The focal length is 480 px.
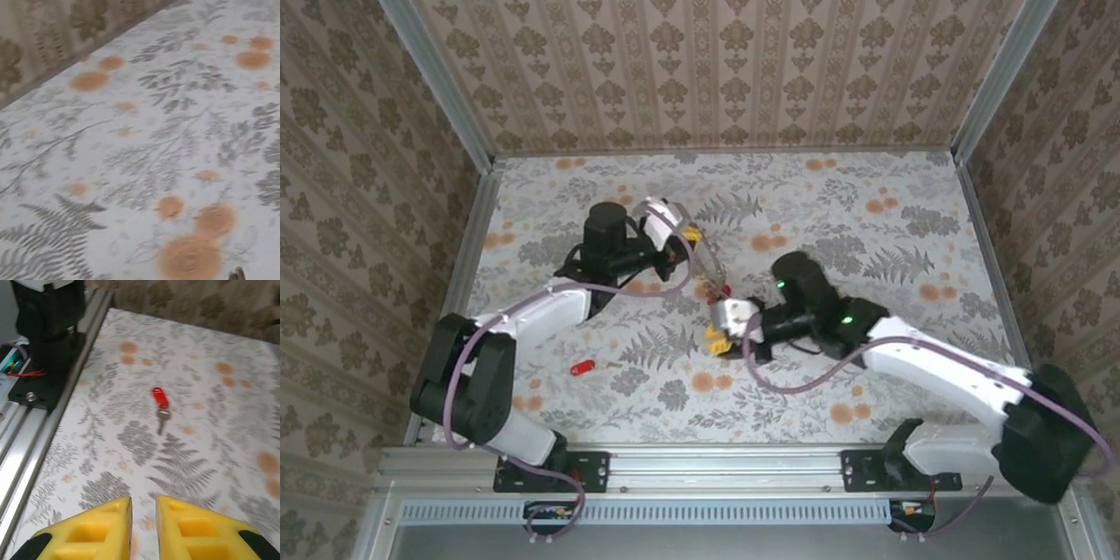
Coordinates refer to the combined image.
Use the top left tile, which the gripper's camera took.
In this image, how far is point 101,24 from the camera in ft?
2.123

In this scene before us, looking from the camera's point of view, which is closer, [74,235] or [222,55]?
[74,235]

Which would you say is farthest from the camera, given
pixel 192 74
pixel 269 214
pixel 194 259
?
pixel 192 74

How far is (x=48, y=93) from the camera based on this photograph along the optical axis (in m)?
0.532

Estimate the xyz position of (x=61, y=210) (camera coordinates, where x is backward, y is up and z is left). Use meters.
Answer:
(-0.393, -0.056, 0.061)

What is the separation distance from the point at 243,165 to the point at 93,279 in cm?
15.7

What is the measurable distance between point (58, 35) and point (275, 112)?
11.03 inches

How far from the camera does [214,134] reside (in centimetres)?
44.3

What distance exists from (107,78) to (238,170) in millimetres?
204

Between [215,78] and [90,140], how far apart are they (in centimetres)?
15.3

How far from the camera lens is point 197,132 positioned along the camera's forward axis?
0.448 m

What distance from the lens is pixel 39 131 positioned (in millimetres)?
480

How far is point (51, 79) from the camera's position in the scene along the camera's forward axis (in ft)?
1.894

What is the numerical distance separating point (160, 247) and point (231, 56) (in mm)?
281

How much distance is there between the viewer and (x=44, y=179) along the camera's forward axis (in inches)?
16.76

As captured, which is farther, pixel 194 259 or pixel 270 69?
pixel 270 69

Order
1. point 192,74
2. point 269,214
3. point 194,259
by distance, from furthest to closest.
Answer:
1. point 192,74
2. point 269,214
3. point 194,259

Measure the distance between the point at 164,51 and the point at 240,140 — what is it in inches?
7.35

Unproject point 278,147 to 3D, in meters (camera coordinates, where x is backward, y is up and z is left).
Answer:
(-0.417, -0.006, -0.123)

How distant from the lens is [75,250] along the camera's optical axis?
35.9cm

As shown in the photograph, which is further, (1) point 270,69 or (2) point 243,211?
(1) point 270,69

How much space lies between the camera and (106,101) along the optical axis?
50.7 cm

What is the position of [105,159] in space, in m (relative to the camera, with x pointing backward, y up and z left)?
(-0.436, -0.018, 0.029)
